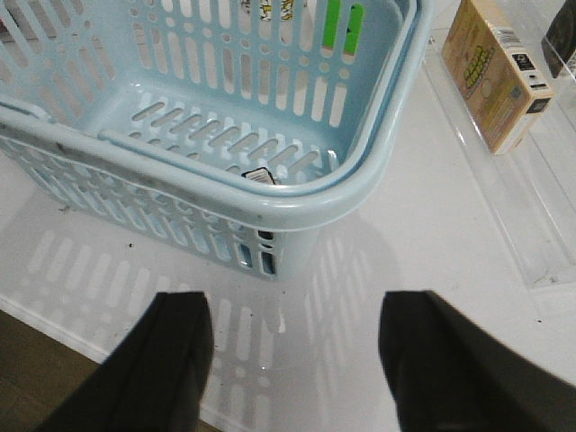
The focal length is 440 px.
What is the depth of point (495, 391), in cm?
6.8
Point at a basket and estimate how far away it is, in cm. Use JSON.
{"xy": [220, 130], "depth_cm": 46.0}
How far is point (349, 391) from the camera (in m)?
0.343
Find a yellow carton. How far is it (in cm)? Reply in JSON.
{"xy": [505, 90], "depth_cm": 42.1}
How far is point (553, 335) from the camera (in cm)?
36.9
